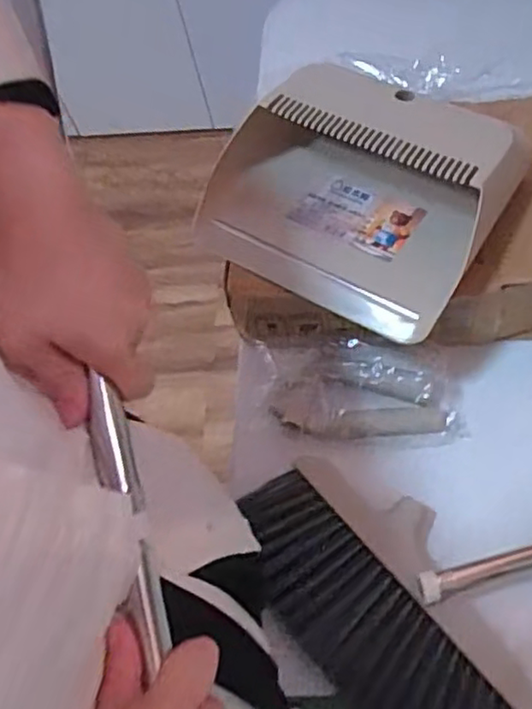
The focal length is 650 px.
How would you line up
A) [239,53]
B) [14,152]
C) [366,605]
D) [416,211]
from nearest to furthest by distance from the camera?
[14,152] < [366,605] < [416,211] < [239,53]

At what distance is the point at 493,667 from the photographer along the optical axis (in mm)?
504

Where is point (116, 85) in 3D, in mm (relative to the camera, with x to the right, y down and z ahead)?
(-376, -701, 1660)

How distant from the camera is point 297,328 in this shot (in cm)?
63.0

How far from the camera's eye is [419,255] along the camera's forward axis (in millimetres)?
571

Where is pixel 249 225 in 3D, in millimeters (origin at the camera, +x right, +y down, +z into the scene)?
(-13, -129, 625)

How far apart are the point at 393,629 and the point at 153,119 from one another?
151.8 cm

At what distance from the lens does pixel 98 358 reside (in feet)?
1.162

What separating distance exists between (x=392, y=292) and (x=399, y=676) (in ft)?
0.979

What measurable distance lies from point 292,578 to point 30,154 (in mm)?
383

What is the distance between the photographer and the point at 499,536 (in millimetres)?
571

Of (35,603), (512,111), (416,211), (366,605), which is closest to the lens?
(35,603)

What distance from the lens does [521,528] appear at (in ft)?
1.871

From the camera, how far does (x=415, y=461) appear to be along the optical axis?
24.03 inches

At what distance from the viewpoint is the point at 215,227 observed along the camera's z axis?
0.633m

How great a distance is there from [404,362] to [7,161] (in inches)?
15.75

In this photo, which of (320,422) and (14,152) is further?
(320,422)

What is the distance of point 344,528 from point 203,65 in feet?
4.308

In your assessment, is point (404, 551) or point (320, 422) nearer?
point (404, 551)

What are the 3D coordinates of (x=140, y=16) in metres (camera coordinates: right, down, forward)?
(-0.286, -0.790, 1.462)

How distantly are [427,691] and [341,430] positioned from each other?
0.687 feet

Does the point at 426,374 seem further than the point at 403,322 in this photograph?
Yes

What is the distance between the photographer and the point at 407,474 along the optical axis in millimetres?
607
